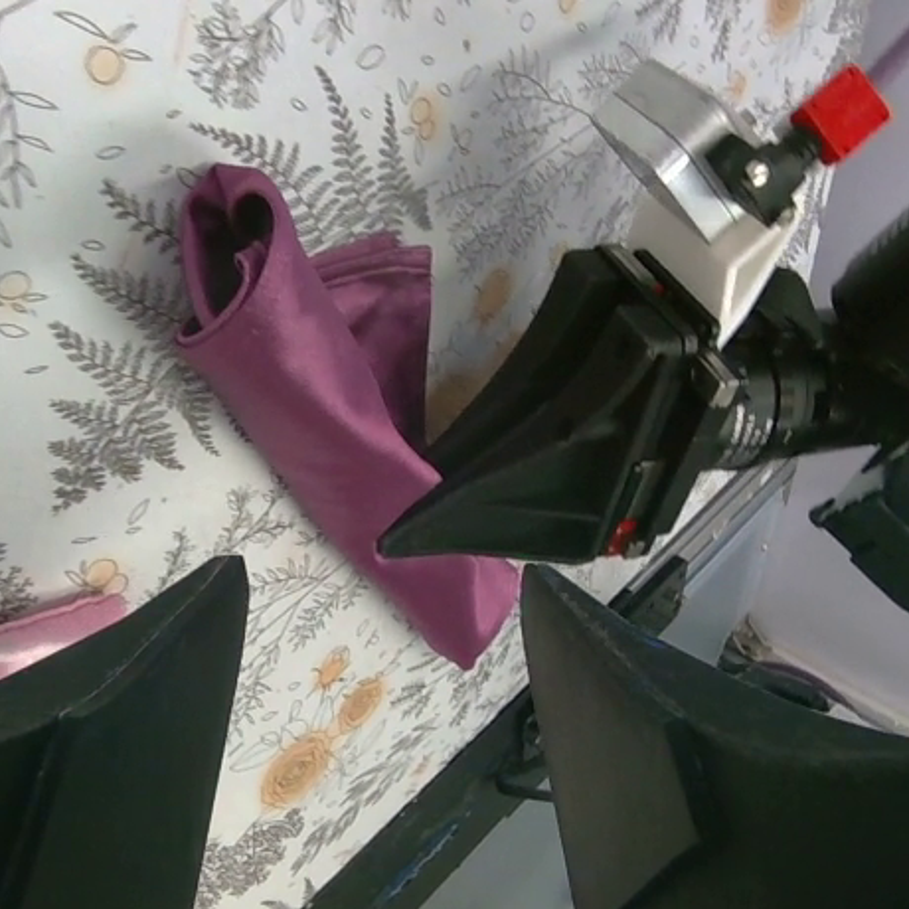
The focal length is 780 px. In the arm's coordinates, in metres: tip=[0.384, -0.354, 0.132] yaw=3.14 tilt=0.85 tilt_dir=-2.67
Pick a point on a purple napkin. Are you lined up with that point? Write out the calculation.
Purple napkin: pixel (309, 346)
Going straight down, the gripper lands at: (109, 407)
Error right in the picture ≈ 0.047 m
Error up in the picture ≈ 0.014 m
Picture right, in the arm's axes = (cos(yaw), sin(yaw)) = (cos(3.14), sin(3.14)) = (-1.000, 0.002)
Picture up, in the arm's axes = (-sin(yaw), cos(yaw)) = (-0.002, -1.000)
Move = error right × picture right + error up × picture up = 0.047 × (-1.000, 0.002) + 0.014 × (-0.002, -1.000) = (-0.047, -0.014) m
Target = tip + move = (0.384, -0.354) + (-0.047, -0.014) = (0.337, -0.368) m
Distance to move = √((-0.047)² + (-0.014)²) = 0.049 m
Lined up (within 0.02 m)? 0.049 ≥ 0.02, so no
